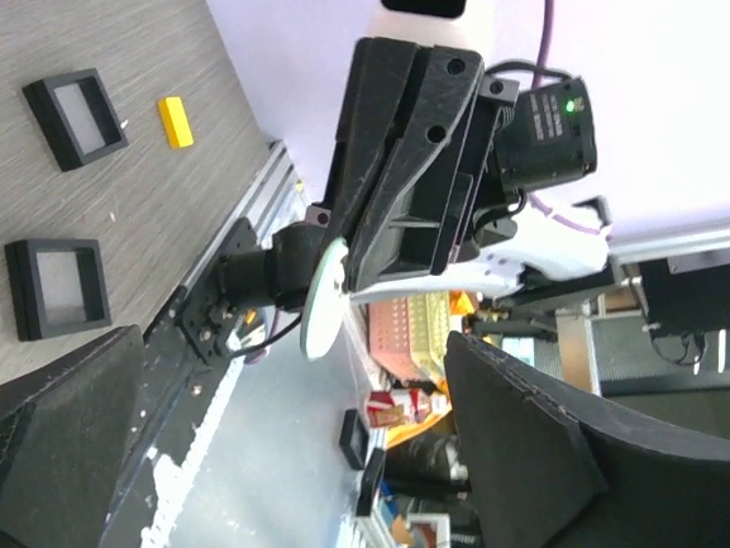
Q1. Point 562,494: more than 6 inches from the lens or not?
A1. No

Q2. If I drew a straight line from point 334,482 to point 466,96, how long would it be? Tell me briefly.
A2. ~27.3 inches

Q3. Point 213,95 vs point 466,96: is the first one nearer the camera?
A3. No

